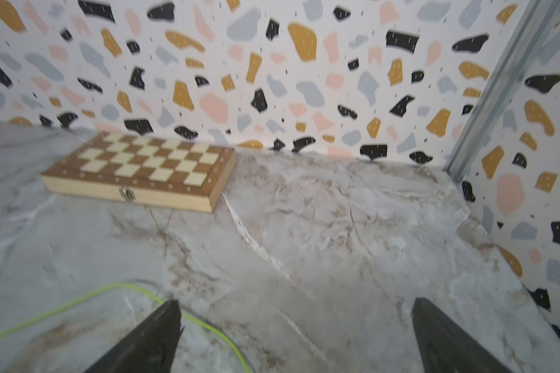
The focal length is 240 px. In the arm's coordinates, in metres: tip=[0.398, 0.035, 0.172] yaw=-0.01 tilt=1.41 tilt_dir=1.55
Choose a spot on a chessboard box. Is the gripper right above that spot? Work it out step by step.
Chessboard box: at (85, 175)
Spot straight below the gripper: below the picture
Gap right in the picture ≈ -0.294 m
Gap up in the picture ≈ 0.221 m
Picture right, in the arm's axes = (cos(yaw), sin(yaw)) = (cos(-0.01), sin(-0.01)) = (1.000, -0.010)
Picture up, in the arm's axes = (-sin(yaw), cos(yaw)) = (0.010, 1.000)
Move = gap right × picture right + gap up × picture up = -0.294 × (1.000, -0.010) + 0.221 × (0.010, 1.000) = (-0.292, 0.224) m
New position = tip + move = (0.398, 0.035) + (-0.292, 0.224) = (0.106, 0.259) m
Length of the move = √((-0.292)² + 0.224²) = 0.368 m
Lined up (within 0.02 m)? 0.368 ≥ 0.02, so no
